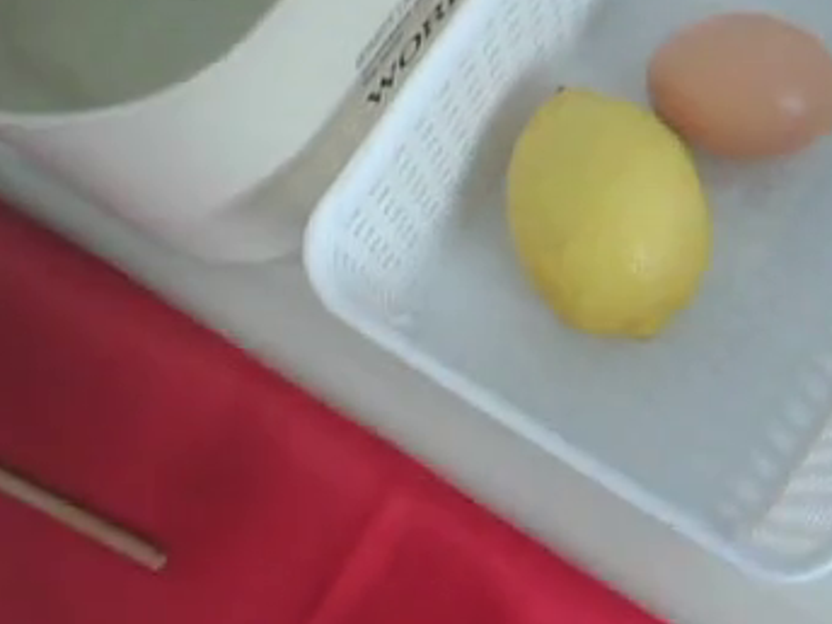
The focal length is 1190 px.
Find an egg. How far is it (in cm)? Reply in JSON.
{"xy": [748, 83], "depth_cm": 33.5}
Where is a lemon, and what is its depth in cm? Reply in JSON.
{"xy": [608, 209], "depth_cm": 31.4}
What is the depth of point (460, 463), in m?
0.358
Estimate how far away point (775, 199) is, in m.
0.368
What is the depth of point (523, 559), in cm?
34.5
